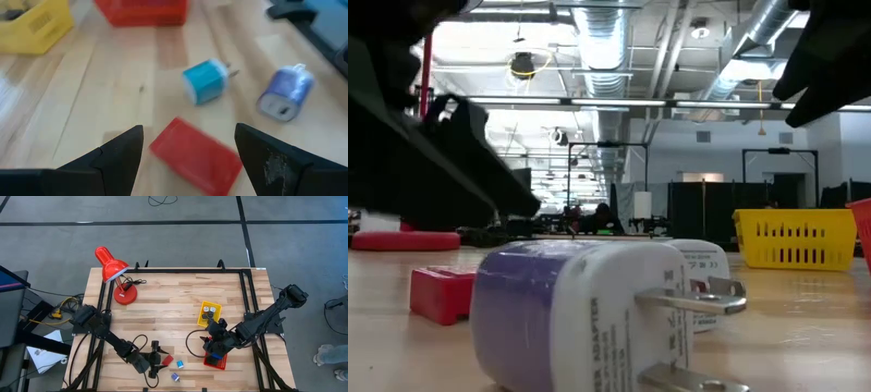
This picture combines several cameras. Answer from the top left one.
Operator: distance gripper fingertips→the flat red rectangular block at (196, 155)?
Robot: The flat red rectangular block at (196, 155) is 2.5 cm away.
